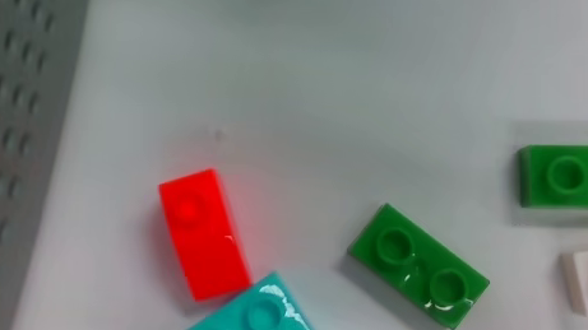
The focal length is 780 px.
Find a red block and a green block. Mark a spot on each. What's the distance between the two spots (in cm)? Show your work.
Red block: at (195, 207), depth ~ 19.7 cm
Green block: at (393, 246), depth ~ 19.6 cm
Difference across the image ~ 5.1 cm
Depth difference = 19.7 - 19.6 = 0.1 cm
Distance = sqrt(difference across the image**2 + depth difference**2) = sqrt(5.1**2 + 0.1**2) = 5.1 cm
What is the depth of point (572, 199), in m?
0.192
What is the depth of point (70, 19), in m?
0.206
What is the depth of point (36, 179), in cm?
19.7
